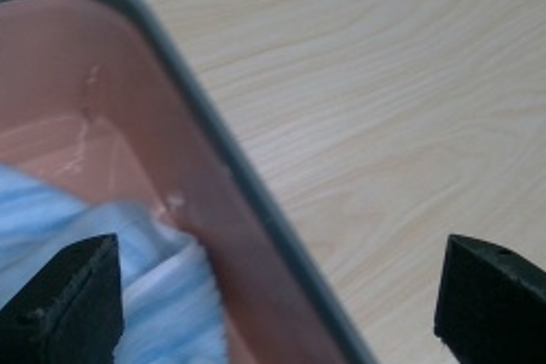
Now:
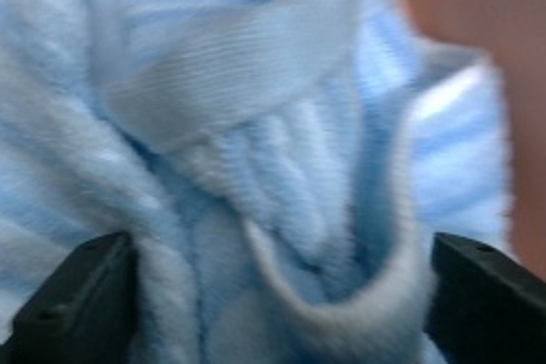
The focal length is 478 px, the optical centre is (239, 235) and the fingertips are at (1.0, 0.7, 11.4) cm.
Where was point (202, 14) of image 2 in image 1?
[10, 249]
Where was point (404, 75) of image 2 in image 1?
[133, 268]
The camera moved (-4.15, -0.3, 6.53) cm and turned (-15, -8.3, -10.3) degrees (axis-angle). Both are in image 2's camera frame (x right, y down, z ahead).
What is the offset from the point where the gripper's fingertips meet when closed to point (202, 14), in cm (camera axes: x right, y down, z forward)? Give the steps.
Same point in image 1: (10, 249)
Lens distortion: small
Corrected for the turn = (10, 249) rotated by (15, 8.3, 10.3) degrees = (96, 90)
Shift in x = 96 - 202 = -106 px
Pixels from centre = 96 - 239 = -143 px
Depth = (focal length · move right - pixels from centre · move ahead) / shift = (478 · (-4.15) - (-143) · 6.53) / (-106) = (-1983.7 - (-933.79)) / (-106) = -1049.91 / (-106) = 9.9 cm
Right of the camera = (x - centre x) · depth / focal length = (202 - 239) · 9.9 / 478 = -0.8 cm
Down from the camera = (y - centre y) · depth / focal length = (14 - 235) · 9.9 / 478 = -4.6 cm
From the fingertips = (right, down, depth) - fingertips = (-0.8, -4.6, 9.9) - (1.0, 0.7, 11.4) = (-1.8, -5.3, -1.5) cm
Would closing now pinch that exact spot? no
